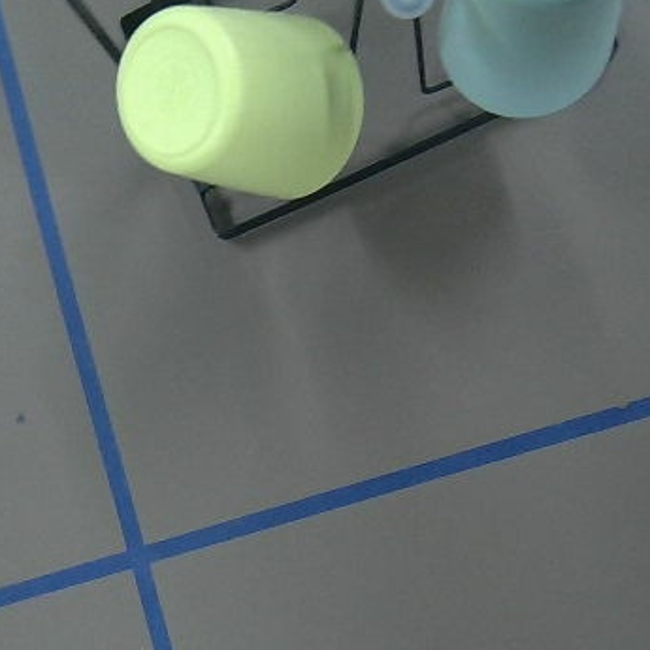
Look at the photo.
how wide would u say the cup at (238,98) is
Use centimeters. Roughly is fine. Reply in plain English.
The breadth of the cup at (238,98) is about 7cm.
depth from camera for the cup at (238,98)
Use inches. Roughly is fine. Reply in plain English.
The cup at (238,98) has a depth from the camera of 12in.
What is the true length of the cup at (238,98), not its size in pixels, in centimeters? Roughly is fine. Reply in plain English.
The estimate for the length of the cup at (238,98) is 10cm.
